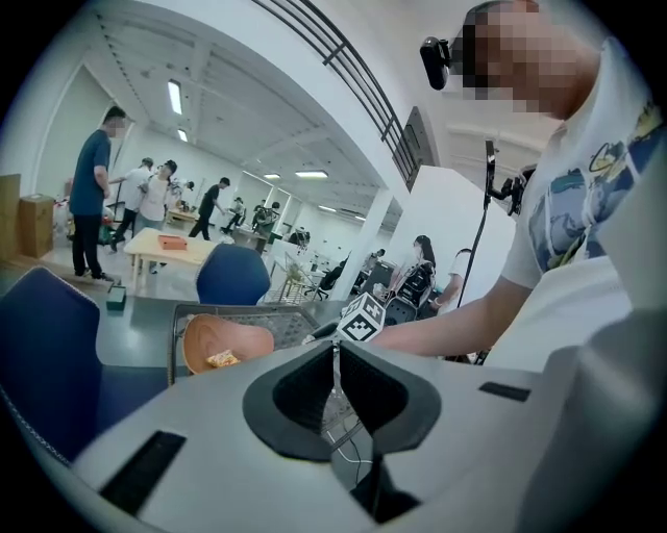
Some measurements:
Prompt: farther from camera: the bowl at (245,338) or the spot at pixel (386,181)?
Response: The spot at pixel (386,181).

Prompt: Can you tell how far the spot at pixel (254,227) is from the camera?
Response: 3.78 metres.

Prompt: Where along the depth axis is the spot at pixel (200,290), counting from the camera?
Response: 0.69 metres.

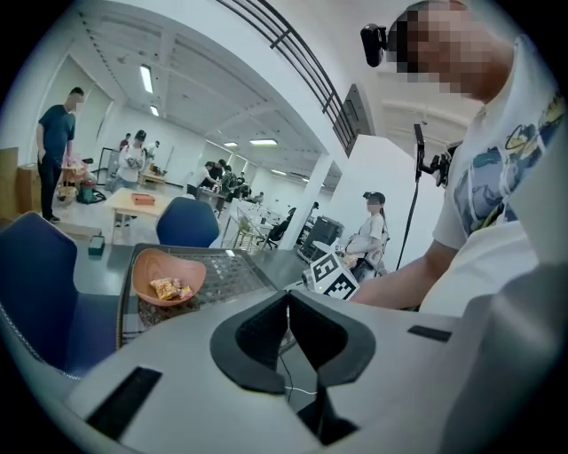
Prompt: farther from camera: the spot at pixel (329,208) or the spot at pixel (324,228)?
Response: The spot at pixel (329,208).

Prompt: Can you tell how far the spot at pixel (267,115) is from the camera?
Response: 2.41 metres.

Prompt: Where along the depth axis is the spot at pixel (291,218), counting from the camera?
Response: 3.15 metres.

